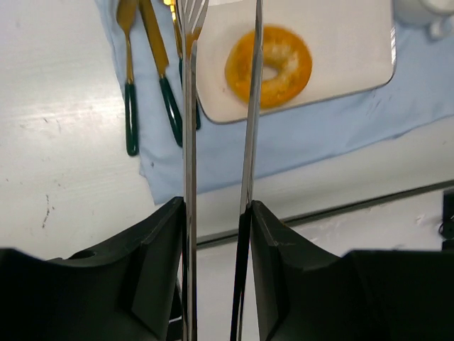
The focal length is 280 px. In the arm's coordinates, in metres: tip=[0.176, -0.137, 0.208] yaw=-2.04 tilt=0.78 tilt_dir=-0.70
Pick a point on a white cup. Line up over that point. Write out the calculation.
White cup: pixel (434, 14)
Going straight down, the gripper lands at: (186, 165)
Offset right in the picture ≈ 0.287 m
Offset up in the picture ≈ 0.180 m
Picture right, in the arm's axes = (cos(yaw), sin(yaw)) = (cos(-2.04), sin(-2.04)) = (-0.452, -0.892)
Picture up, in the arm's axes = (-sin(yaw), cos(yaw)) = (0.892, -0.452)
Move = offset right × picture right + offset up × picture up = 0.287 × (-0.452, -0.892) + 0.180 × (0.892, -0.452) = (0.031, -0.337) m
Goal = tip + move = (0.176, -0.137) + (0.031, -0.337) = (0.207, -0.474) m
Length of the move = √(0.031² + (-0.337)²) = 0.338 m
Lined up already (within 0.02 m)? 0.338 ≥ 0.02, so no
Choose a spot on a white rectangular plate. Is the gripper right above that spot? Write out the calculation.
White rectangular plate: pixel (347, 35)
Going straight down, the gripper lands at: (186, 165)
Offset right in the picture ≈ 0.194 m
Offset up in the picture ≈ 0.160 m
Picture right, in the arm's axes = (cos(yaw), sin(yaw)) = (cos(-2.04), sin(-2.04)) = (-0.452, -0.892)
Picture up, in the arm's axes = (-sin(yaw), cos(yaw)) = (0.892, -0.452)
Move = offset right × picture right + offset up × picture up = 0.194 × (-0.452, -0.892) + 0.160 × (0.892, -0.452) = (0.055, -0.245) m
Goal = tip + move = (0.176, -0.137) + (0.055, -0.245) = (0.231, -0.382) m
Length of the move = √(0.055² + (-0.245)²) = 0.251 m
Lined up (within 0.02 m)? 0.251 ≥ 0.02, so no
